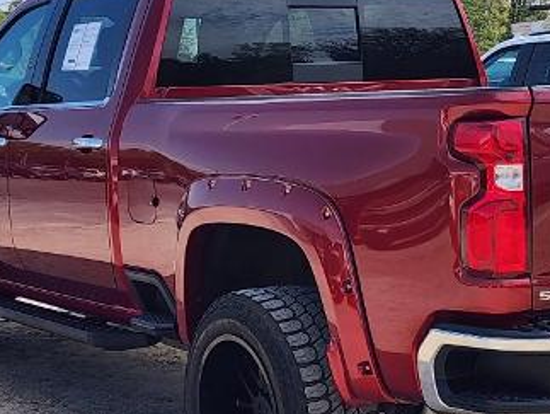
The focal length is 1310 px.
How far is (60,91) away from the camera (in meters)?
5.62

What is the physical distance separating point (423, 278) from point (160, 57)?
73.9 inches

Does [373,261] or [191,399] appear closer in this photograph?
[373,261]

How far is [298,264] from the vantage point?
455 cm

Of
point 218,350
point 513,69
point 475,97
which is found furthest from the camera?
point 513,69

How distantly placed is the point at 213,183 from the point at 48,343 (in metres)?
3.64

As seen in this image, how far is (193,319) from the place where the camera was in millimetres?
4693

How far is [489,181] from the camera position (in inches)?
134

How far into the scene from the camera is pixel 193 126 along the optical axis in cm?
453

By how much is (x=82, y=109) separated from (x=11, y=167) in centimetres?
71

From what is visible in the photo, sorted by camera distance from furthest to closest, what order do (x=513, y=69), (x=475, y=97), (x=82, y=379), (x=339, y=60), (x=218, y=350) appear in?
(x=513, y=69) > (x=82, y=379) > (x=339, y=60) > (x=218, y=350) > (x=475, y=97)

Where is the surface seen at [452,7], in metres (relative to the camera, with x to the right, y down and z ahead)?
(0.80, -0.90, 5.90)

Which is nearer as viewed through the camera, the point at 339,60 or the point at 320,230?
the point at 320,230

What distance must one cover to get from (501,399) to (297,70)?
7.59 ft

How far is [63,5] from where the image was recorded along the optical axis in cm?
577

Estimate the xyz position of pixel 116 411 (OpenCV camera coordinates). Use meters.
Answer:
(-0.72, 0.93, 6.03)

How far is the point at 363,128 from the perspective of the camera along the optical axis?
12.4 ft

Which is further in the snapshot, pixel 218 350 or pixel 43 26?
pixel 43 26

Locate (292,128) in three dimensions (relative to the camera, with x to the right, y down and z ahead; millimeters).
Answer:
(53, -241, 4047)

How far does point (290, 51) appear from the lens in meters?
5.45

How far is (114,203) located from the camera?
5.03 meters

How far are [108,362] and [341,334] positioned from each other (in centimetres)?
348

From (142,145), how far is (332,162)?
3.84 feet
